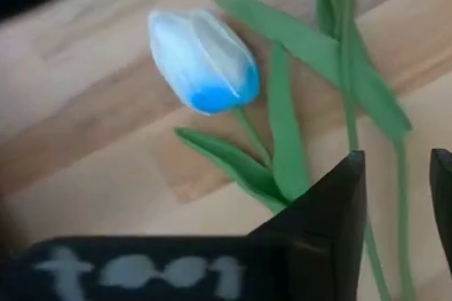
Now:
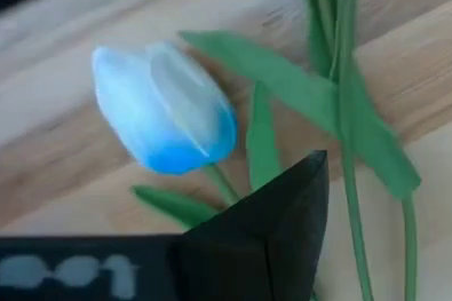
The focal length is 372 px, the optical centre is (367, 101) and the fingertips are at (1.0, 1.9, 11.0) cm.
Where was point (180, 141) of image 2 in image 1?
[218, 85]
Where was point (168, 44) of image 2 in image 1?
[206, 10]
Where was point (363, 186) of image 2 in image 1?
[361, 130]
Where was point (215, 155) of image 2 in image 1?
[244, 96]
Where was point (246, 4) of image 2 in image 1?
out of view
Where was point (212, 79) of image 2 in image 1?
[241, 41]
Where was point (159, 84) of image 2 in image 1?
[200, 39]
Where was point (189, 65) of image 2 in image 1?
[223, 28]
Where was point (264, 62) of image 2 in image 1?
[283, 25]
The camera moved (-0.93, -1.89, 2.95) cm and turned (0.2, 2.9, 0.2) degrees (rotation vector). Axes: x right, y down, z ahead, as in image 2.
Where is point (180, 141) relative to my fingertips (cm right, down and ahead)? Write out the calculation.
In image 1: (218, 85)
Lens distortion: small
With the camera's turn undone = (218, 85) rotated by (-0.2, -2.9, -0.2) degrees = (196, 87)
Disparity in y = 87 - 141 = -54 px
Pixels from centre = 87 - 101 = -14 px
Depth = (focal length · move down - pixels from centre · move ahead) / disparity = (372 · (-1.89) - (-14) · 2.95) / (-54) = (-703.08 - (-41.3)) / (-54) = -661.78 / (-54) = 12.3 cm
Right of the camera = (x - centre x) · depth / focal length = (180 - 367) · 12.3 / 372 = -6.2 cm
Down from the camera = (y - centre y) · depth / focal length = (141 - 101) · 12.3 / 372 = 1.3 cm
Offset = (right, down, depth) - fingertips = (-6.2, 1.3, 12.3) - (1.0, 1.9, 11.0) = (-7.2, -0.6, 1.3) cm
Would closing now pinch that exact spot? no
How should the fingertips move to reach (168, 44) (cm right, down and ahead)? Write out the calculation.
In image 1: (206, 10)
Lens distortion: small
With the camera's turn undone = (206, 10) rotated by (-0.2, -2.9, -0.2) degrees = (183, 10)
Disparity in y = 10 - 44 = -34 px
Pixels from centre = 10 - 101 = -91 px
Depth = (focal length · move down - pixels from centre · move ahead) / disparity = (372 · (-1.89) - (-91) · 2.95) / (-34) = (-703.08 - (-268.45)) / (-34) = -434.63 / (-34) = 12.8 cm
Right of the camera = (x - centre x) · depth / focal length = (168 - 367) · 12.8 / 372 = -6.8 cm
Down from the camera = (y - centre y) · depth / focal length = (44 - 101) · 12.8 / 372 = -2.0 cm
Offset = (right, down, depth) - fingertips = (-6.8, -2.0, 12.8) - (1.0, 1.9, 11.0) = (-7.8, -3.9, 1.8) cm
Would closing now pinch that exact spot? no
